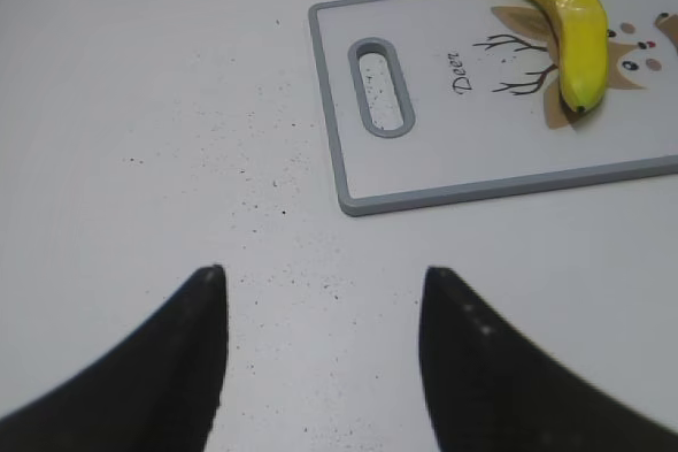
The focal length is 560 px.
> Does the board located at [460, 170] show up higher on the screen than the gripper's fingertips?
yes
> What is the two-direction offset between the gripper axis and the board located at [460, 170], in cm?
right: 9.7 centimeters, then down: 7.0 centimeters
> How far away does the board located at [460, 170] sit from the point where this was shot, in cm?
about 38.7 centimeters
